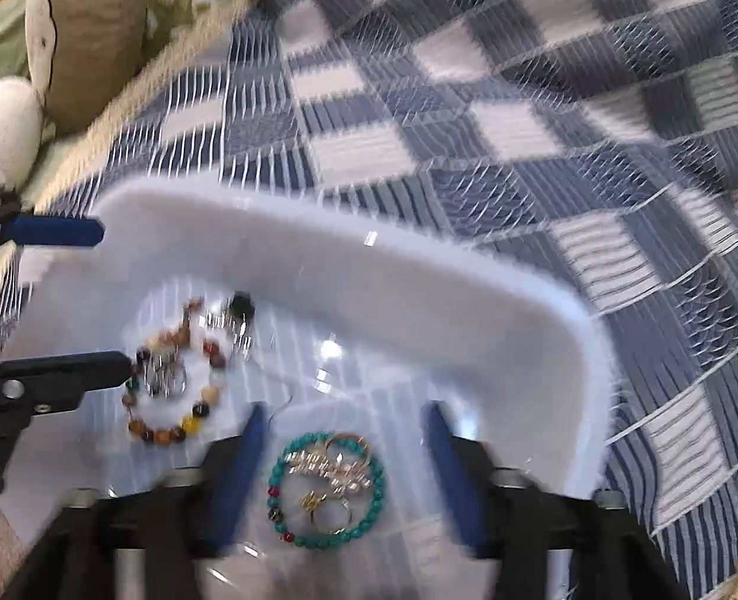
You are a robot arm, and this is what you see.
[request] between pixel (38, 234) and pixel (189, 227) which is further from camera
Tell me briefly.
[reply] pixel (189, 227)
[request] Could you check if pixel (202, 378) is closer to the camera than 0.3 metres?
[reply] Yes.
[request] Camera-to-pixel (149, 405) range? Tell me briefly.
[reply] It's 0.181 metres away.
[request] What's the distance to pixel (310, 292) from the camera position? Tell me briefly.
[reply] The camera is 0.182 metres from pixel (310, 292).
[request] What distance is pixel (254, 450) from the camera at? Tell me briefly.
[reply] 0.095 metres or so.
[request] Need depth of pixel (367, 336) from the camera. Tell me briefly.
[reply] It's 0.191 metres away.
